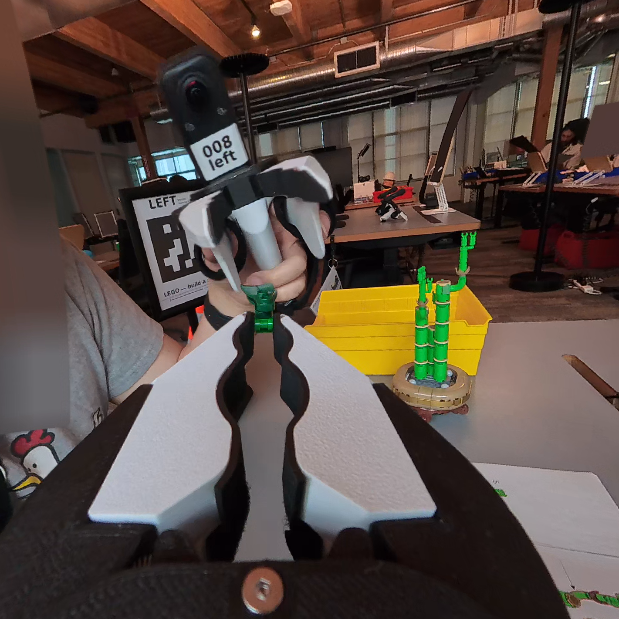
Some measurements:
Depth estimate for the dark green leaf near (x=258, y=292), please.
Roughly 147 millimeters
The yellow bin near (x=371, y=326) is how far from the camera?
Roughly 576 millimeters
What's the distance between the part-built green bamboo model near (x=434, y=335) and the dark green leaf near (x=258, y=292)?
Roughly 379 millimeters
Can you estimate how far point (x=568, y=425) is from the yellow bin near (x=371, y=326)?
Roughly 275 millimeters
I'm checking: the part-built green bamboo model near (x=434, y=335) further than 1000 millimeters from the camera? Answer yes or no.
No
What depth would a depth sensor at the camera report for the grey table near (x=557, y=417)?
Roughly 481 millimeters
